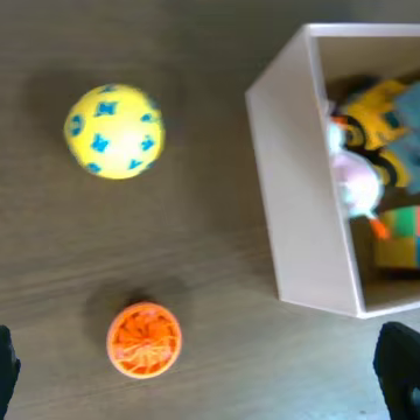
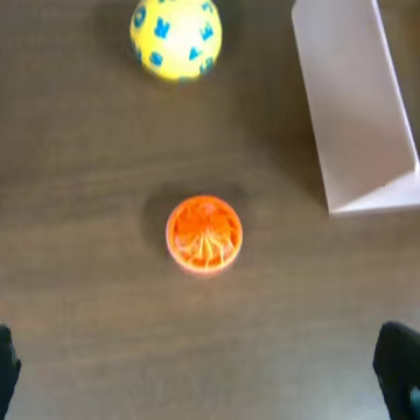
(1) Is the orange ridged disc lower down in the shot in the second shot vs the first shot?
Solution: no
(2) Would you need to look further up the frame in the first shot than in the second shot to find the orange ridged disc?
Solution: no
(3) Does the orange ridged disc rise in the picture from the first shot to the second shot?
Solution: yes
